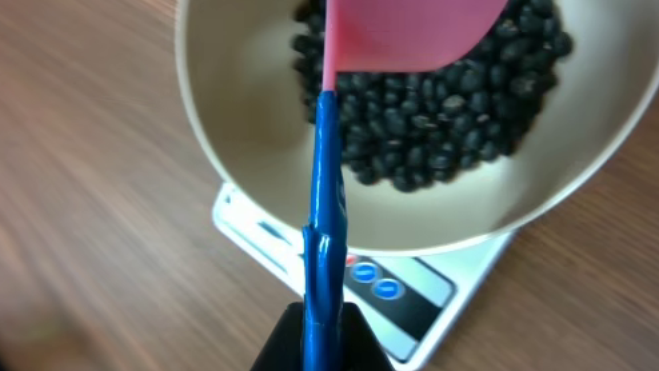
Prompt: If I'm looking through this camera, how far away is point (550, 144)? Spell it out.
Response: One hundred sixty millimetres

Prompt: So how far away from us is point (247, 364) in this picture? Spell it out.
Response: Two hundred ninety-one millimetres

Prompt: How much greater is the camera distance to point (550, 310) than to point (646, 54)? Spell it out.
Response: Ninety-seven millimetres

